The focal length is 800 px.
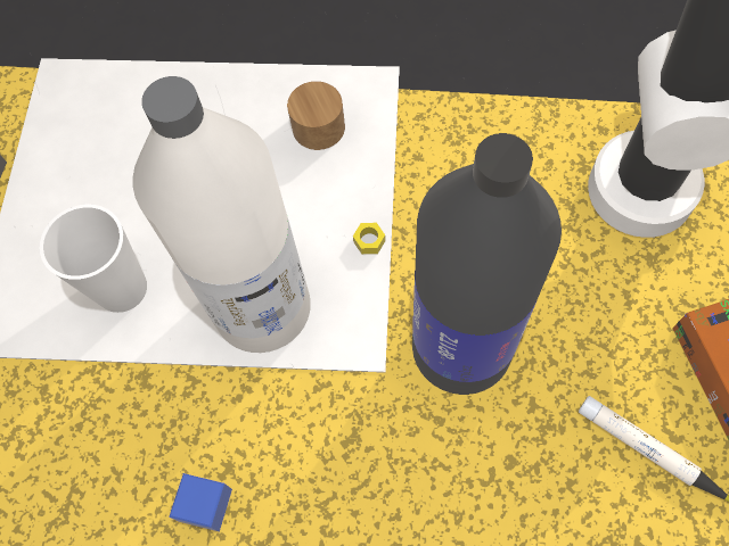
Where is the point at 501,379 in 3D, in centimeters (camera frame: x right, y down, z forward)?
(11.8, 9.2, 68.6)

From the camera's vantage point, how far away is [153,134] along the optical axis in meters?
0.459

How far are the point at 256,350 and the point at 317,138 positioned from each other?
0.698 feet

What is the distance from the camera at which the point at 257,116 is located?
0.802 metres

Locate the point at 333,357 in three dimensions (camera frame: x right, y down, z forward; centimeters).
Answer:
(-2.7, 7.4, 69.8)

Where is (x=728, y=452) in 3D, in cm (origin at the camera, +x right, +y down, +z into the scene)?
(30.0, 14.8, 65.3)

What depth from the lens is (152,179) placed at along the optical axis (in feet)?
1.559

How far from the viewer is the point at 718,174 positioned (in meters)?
0.757

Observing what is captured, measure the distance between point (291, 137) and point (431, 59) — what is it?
3.574 ft

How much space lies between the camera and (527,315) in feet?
1.798

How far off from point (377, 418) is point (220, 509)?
146 mm

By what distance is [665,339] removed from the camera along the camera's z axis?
2.277 feet

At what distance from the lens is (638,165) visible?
67.9cm

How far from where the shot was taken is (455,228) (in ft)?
1.490

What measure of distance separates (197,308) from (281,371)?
9.7 centimetres

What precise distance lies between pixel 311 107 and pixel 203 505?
0.369m

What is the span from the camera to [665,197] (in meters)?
0.706
